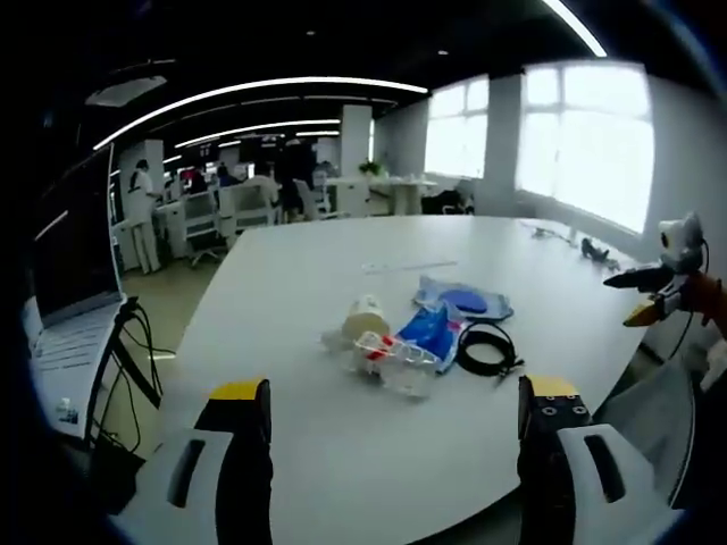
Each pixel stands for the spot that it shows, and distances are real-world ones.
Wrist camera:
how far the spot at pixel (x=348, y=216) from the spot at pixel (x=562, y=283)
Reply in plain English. Around 2.88 m, point to point.
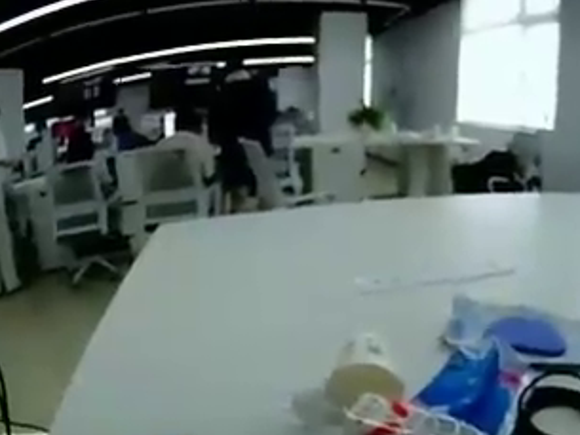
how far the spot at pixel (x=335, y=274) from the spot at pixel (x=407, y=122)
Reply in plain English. Around 5.41 m, point to point.
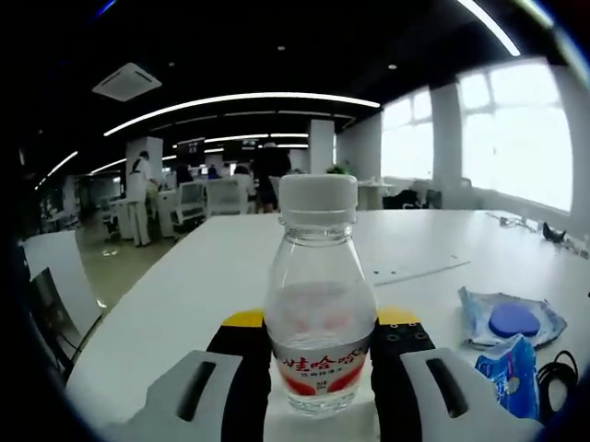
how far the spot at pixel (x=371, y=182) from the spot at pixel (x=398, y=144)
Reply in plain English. Around 1.18 m, point to point.
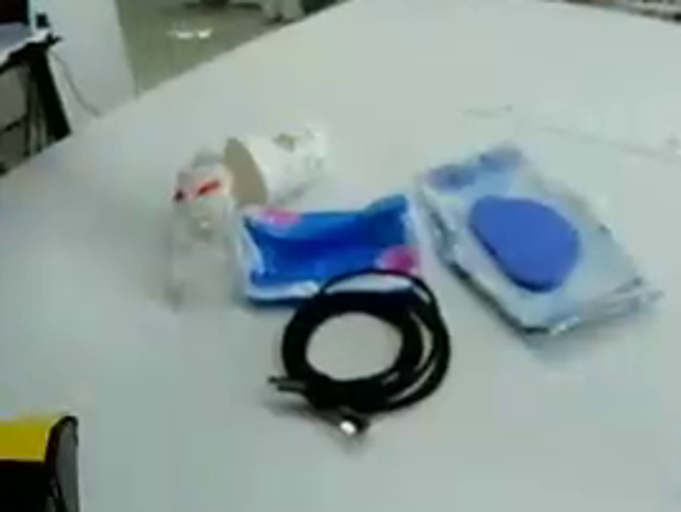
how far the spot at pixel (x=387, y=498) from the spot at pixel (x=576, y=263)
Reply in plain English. Around 0.22 m, point to point.
